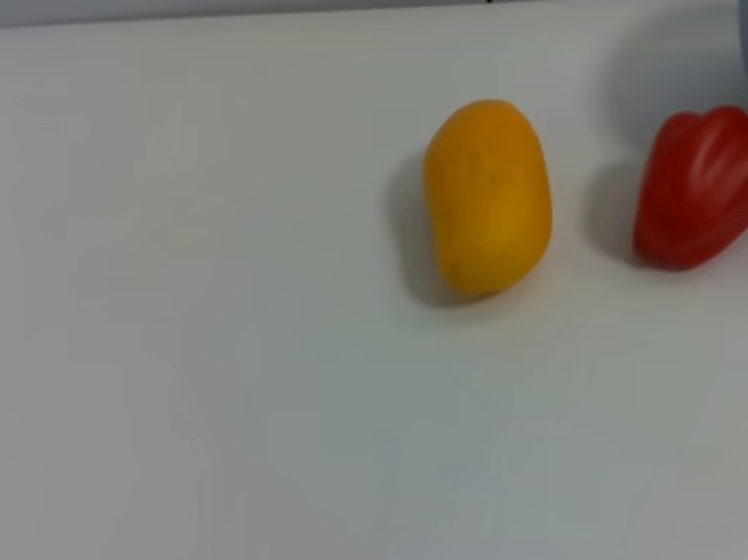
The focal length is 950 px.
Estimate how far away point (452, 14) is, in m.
0.574
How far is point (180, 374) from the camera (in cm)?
39.6
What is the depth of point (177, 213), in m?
0.459
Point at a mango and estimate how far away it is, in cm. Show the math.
Pixel: (485, 197)
Edge pixels: (428, 207), (548, 187)
Span in the image = √((548 - 428)² + (207 - 187)²) = 122 px
Real span ≈ 5.3 cm
Distance from the camera = focal length × real span / span in the image = 950 × 5.3 / 122 = 41.3 cm
